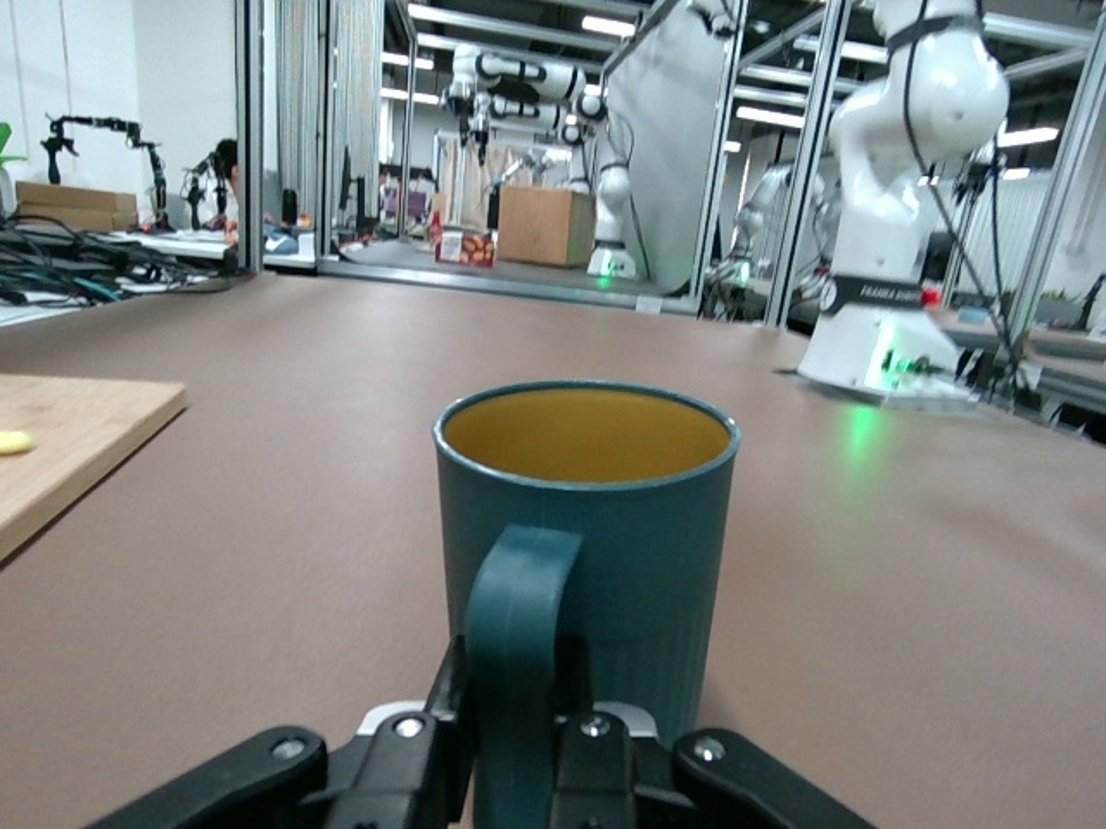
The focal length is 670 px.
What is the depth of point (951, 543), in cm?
41.5
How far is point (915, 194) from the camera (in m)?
0.790
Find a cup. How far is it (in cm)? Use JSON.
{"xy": [584, 487], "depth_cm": 13.2}
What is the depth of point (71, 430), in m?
0.381
